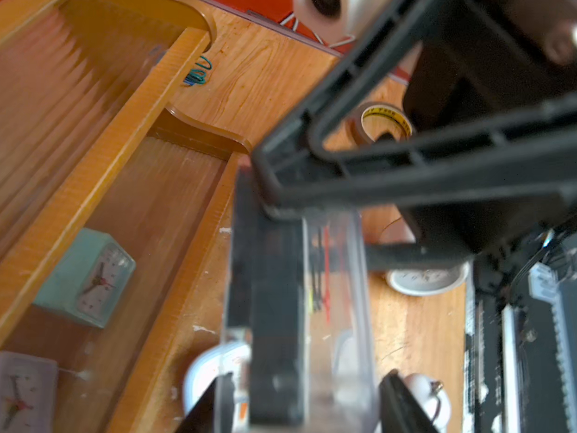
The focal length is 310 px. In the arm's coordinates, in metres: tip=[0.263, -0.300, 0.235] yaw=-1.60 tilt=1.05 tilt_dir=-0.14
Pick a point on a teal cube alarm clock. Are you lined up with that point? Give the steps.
Teal cube alarm clock: at (82, 288)
Where the gripper would land if it went straight down: (255, 413)
Gap right in the image ≈ -0.138 m
Gap up in the image ≈ 0.072 m
Image right, in the arm's axes = (cos(yaw), sin(yaw)) = (cos(-1.60), sin(-1.60)) = (-0.029, -1.000)
Image up, in the arm's axes = (-sin(yaw), cos(yaw)) = (1.000, -0.029)
Move = gap right × image right + gap up × image up = -0.138 × (-0.029, -1.000) + 0.072 × (1.000, -0.029) = (0.076, 0.136) m
Goal = tip + move = (0.263, -0.300) + (0.076, 0.136) = (0.339, -0.164) m
Distance to move = √(0.076² + 0.136²) = 0.156 m
Lined up (within 0.02 m)? 0.156 ≥ 0.02, so no
